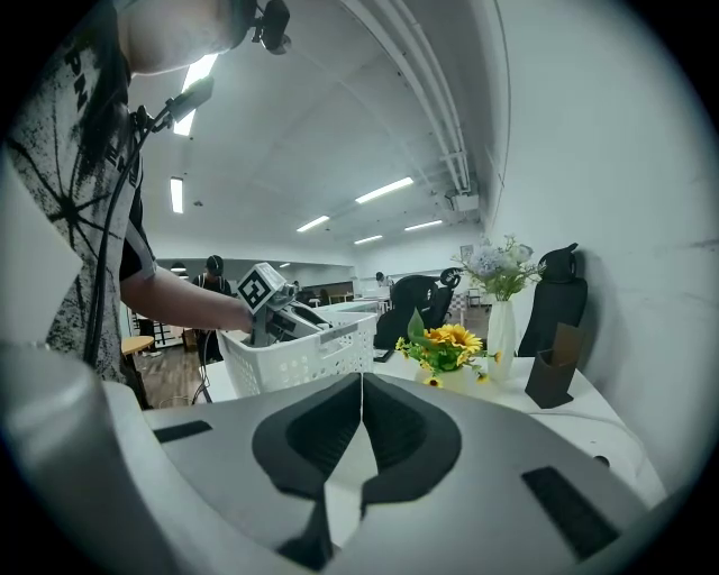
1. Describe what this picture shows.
A person in a patterned shirt reaches with a gripper device into a white plastic basket on a white table, with flowers, a dark open holder and black chairs nearby in a large bright room.
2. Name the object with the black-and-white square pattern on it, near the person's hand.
It is a hand-held gripper device with a square marker on it.
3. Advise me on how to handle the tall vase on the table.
Grip it gently around its body and keep it upright so that it doesn't tip over.
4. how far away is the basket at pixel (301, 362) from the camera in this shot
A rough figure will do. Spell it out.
Eight inches.
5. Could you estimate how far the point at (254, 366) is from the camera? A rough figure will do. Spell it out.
Seven inches.
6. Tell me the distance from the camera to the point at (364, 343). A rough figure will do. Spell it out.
Twelve inches.
